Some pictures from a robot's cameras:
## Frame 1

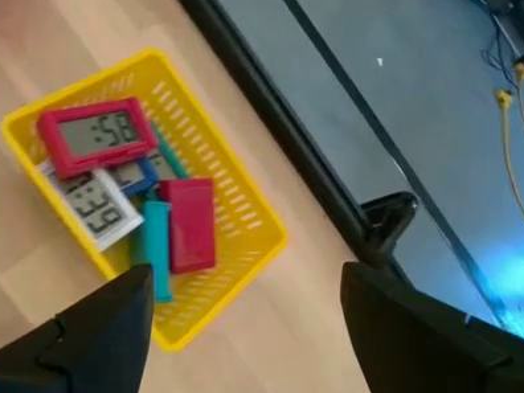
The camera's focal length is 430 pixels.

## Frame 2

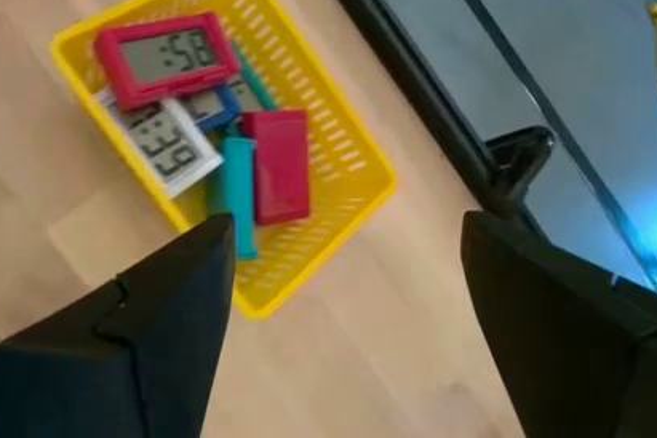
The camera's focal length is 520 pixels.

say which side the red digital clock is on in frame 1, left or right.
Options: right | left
left
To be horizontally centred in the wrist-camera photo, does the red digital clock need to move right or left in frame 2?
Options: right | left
right
